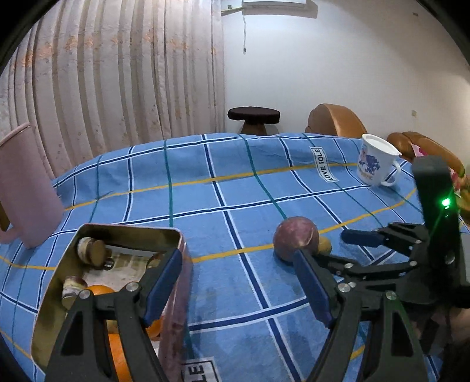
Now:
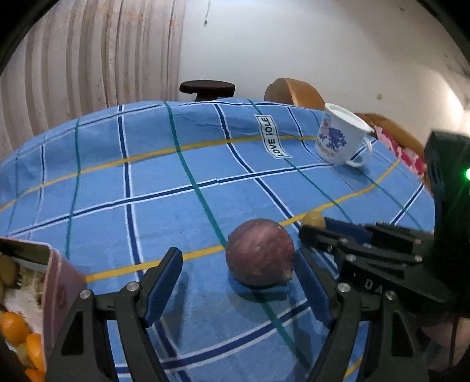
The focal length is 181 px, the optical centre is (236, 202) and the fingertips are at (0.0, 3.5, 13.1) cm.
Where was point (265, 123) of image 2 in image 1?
[317, 153]
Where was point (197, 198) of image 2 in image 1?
[276, 209]
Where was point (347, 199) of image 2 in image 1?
[381, 212]
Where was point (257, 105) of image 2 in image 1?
[310, 139]
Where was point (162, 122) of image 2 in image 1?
[241, 151]
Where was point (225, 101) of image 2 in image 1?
[286, 135]
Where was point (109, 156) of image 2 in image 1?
[197, 175]
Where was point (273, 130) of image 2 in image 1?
[324, 159]
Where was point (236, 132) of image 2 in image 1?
[296, 161]
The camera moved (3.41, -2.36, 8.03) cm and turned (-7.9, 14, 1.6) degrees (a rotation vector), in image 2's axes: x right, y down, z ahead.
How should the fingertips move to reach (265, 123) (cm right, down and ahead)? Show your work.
In image 1: (317, 153)
Lens distortion: too large to triangulate
Depth ≈ 28.4 cm
Right of the camera ≈ 4.9 cm
Down from the camera ≈ -13.5 cm
From the fingertips = (right, down, depth) − fingertips = (4.9, -13.5, 28.4) − (0.0, 3.5, 13.1) = (4.9, -17.0, 15.3) cm
If I closed now, would that point be between the fingertips? no
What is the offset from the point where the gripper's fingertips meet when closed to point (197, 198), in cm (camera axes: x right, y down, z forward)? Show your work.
In image 1: (276, 209)
Lens distortion: small
Without the rotation = (276, 209) rotated by (7.9, -14, -1.6) degrees = (231, 184)
Parallax in x = 231 − 197 = 34 px
Pixels from centre = 231 − 236 = -5 px
Depth = (focal length × move right − pixels from centre × move ahead) ÷ parallax = (181 × 3.41 − (-5) × 8.03) ÷ 34 = (617.21 − (-40.15)) ÷ 34 = 657.36 ÷ 34 = 19.3 cm
Right of the camera = (x − centre x) × depth ÷ focal length = (197 − 236) × 19.3 ÷ 181 = -4.2 cm
Down from the camera = (y − centre y) × depth ÷ focal length = (198 − 202) × 19.3 ÷ 181 = -0.4 cm
From the fingertips = (right, down, depth) − fingertips = (-4.2, -0.4, 19.3) − (0.0, 3.5, 13.1) = (-4.2, -3.9, 6.2) cm
If I closed now, would that point be between the fingertips? no
